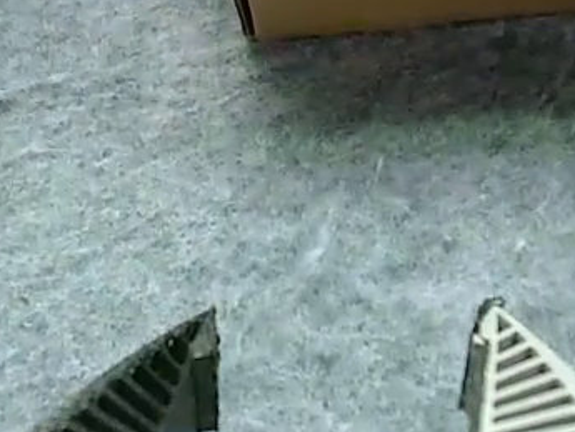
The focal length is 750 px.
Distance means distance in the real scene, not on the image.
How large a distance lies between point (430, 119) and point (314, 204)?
0.111 feet

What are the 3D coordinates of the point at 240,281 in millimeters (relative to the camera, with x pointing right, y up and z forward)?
(-10, -14, 166)

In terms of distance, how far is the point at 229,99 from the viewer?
0.183 metres

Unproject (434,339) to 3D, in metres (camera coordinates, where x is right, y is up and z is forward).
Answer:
(0.031, -0.026, 0.158)

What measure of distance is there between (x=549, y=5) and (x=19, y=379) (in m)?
0.148

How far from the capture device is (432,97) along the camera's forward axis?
0.178 metres

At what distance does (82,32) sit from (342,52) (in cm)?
6.8

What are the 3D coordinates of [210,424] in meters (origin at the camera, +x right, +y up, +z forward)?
(-0.012, -0.033, 0.120)

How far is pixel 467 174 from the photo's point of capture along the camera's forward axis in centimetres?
17.0

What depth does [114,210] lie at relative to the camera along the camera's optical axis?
175mm

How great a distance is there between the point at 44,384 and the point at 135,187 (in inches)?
1.92

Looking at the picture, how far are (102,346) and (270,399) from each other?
39mm

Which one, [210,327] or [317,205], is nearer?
[210,327]

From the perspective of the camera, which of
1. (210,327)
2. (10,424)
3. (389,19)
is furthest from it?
(389,19)

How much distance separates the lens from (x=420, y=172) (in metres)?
0.171

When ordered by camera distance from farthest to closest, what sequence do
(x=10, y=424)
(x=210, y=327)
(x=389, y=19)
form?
1. (x=389, y=19)
2. (x=10, y=424)
3. (x=210, y=327)

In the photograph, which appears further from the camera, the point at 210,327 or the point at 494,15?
the point at 494,15

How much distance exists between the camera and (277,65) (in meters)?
0.185

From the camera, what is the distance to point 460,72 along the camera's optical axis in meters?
0.180

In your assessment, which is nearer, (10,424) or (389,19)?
(10,424)

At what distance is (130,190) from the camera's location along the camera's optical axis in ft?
0.578

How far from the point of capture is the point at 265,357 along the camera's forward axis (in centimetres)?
15.9
